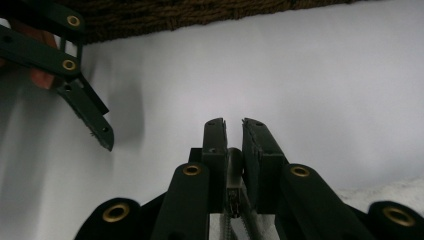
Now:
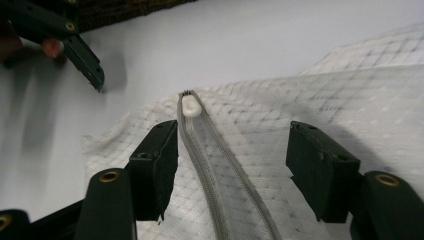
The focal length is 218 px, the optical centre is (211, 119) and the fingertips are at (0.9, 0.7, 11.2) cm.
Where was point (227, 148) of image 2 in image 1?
out of view
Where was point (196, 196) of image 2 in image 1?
out of view
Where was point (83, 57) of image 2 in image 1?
[85, 113]
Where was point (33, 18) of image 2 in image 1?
[14, 54]
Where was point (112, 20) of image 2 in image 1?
[129, 33]
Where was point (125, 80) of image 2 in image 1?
[142, 130]
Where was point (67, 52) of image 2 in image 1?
[63, 98]
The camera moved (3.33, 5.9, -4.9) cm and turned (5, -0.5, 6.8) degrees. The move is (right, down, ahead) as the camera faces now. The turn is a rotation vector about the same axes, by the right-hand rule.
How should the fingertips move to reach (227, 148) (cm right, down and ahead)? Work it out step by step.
In image 1: out of view, so can't triangulate
Depth by eye ≈ 13.1 cm
Right of the camera = (x − centre x) × depth ÷ focal length = (227 − 211) × 13.1 ÷ 218 = 1.0 cm
Down from the camera = (y − centre y) × depth ÷ focal length = (148 − 119) × 13.1 ÷ 218 = 1.7 cm
Offset = (right, down, depth) − fingertips = (1.0, 1.7, 13.1) − (0.9, 0.7, 11.2) = (0.1, 1.0, 1.9) cm
Between the fingers? maybe
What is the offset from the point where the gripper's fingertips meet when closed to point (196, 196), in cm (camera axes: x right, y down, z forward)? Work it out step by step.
In image 1: out of view, so can't triangulate
Depth by eye ≈ 11.2 cm
Right of the camera = (x − centre x) × depth ÷ focal length = (196 − 211) × 11.2 ÷ 218 = -0.8 cm
Down from the camera = (y − centre y) × depth ÷ focal length = (196 − 119) × 11.2 ÷ 218 = 4.0 cm
Offset = (right, down, depth) − fingertips = (-0.8, 4.0, 11.2) − (0.9, 0.7, 11.2) = (-1.7, 3.3, 0.0) cm
Between the fingers? no
